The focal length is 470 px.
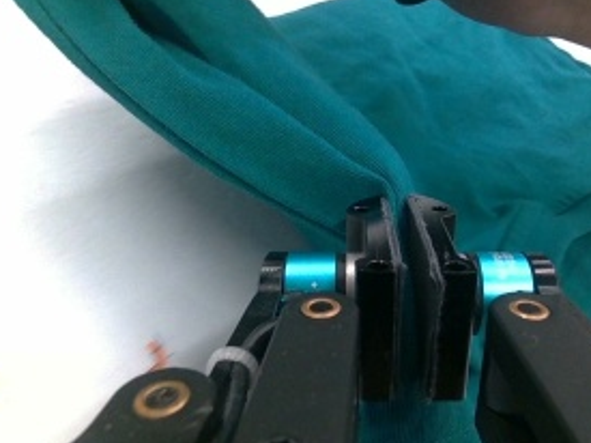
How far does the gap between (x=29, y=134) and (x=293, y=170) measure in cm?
12.5

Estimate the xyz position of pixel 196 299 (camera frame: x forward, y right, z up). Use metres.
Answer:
(0.163, -0.033, -0.027)

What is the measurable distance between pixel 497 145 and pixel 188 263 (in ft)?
0.563

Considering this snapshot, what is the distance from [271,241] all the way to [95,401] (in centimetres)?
7.8

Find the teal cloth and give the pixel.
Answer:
(254, 112)

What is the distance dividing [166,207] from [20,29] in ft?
0.413

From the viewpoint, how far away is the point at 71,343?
148mm

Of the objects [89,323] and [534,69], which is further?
[534,69]

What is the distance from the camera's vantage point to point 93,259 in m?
0.167

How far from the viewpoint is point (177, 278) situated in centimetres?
16.7

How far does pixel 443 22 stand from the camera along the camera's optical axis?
308 millimetres

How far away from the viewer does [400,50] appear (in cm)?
27.2

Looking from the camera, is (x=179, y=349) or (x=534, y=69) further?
(x=534, y=69)

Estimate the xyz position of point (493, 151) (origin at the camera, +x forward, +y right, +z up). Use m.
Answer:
(0.237, 0.105, 0.037)

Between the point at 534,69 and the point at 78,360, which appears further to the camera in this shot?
the point at 534,69

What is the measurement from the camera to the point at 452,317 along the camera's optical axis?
8.3 cm

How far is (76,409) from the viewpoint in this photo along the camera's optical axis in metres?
0.136

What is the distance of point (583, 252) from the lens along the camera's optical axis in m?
0.212
